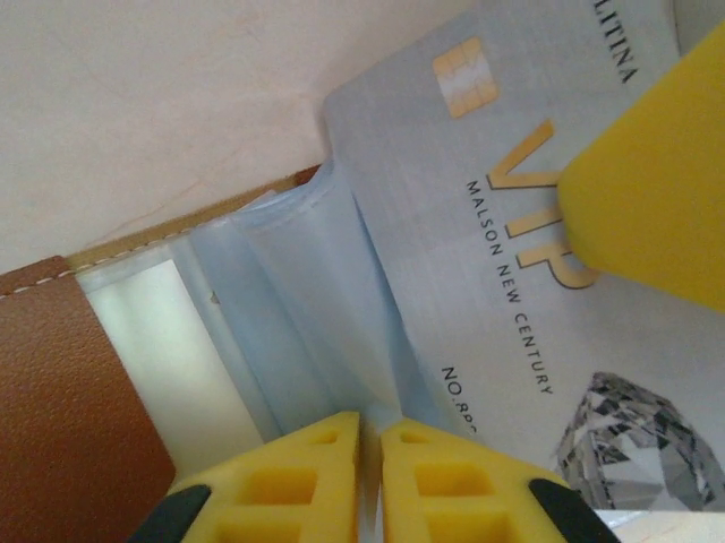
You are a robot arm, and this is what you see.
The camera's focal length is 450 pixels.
Prompt: Depth of the silver VIP credit card near (476, 260) from the viewer? A rough figure will do.
Response: Approx. 8 cm.

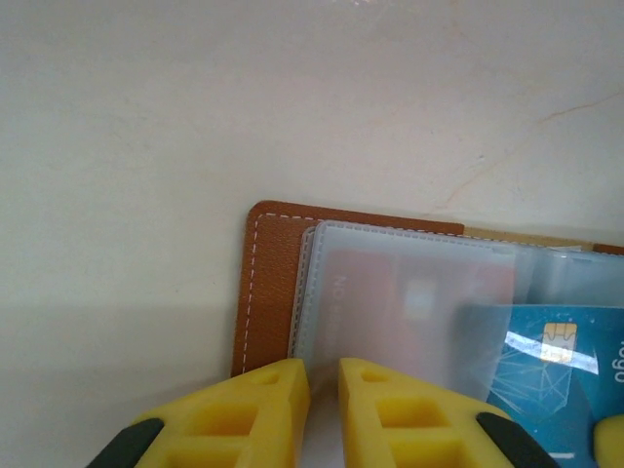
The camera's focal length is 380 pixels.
Prompt: Depth of pixel (230, 157) from the viewer? A rough figure will do.
Response: Approx. 9 cm.

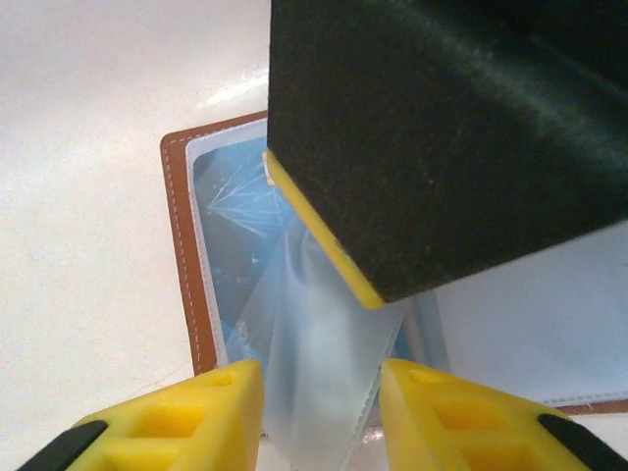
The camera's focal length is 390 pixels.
Prompt: Depth of pixel (221, 437) from the viewer? A rough figure will do.
Response: Approx. 6 cm.

